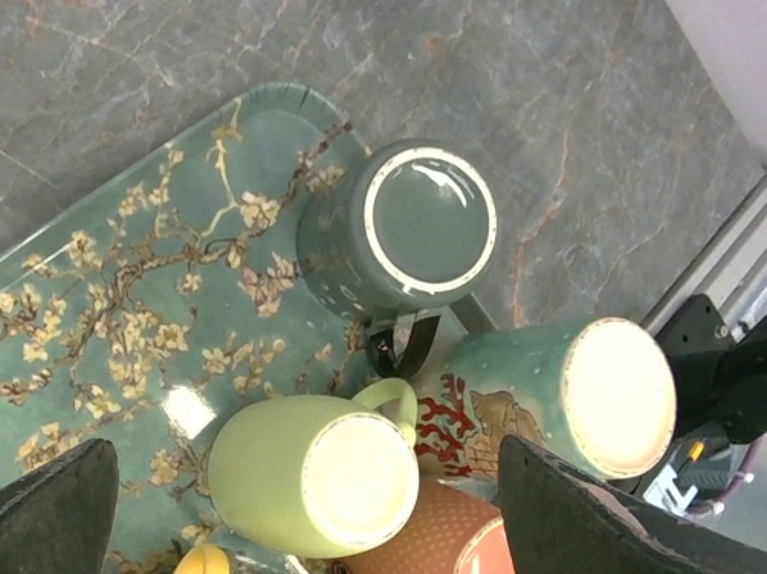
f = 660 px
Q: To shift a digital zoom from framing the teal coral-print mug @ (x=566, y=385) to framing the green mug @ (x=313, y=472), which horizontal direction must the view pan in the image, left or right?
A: left
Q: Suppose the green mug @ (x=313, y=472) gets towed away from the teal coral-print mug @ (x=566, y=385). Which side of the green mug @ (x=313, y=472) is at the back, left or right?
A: right
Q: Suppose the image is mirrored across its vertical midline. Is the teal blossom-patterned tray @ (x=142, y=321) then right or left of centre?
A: right
